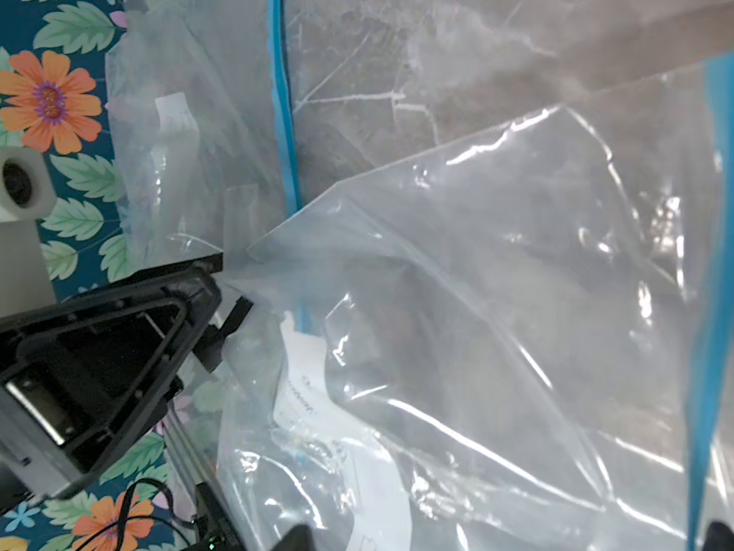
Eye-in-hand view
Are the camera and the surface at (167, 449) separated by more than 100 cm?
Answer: no
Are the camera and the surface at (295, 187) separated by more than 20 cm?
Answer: yes
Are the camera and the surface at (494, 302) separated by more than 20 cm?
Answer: no
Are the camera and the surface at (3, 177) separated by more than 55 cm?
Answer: no
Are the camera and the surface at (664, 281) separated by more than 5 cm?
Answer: yes
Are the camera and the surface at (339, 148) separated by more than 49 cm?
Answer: no
